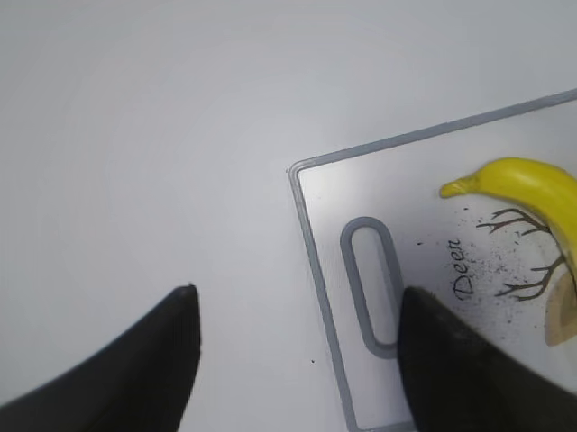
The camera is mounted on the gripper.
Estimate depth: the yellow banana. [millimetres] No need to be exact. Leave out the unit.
302
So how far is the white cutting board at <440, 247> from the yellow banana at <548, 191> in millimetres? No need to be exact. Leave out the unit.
83
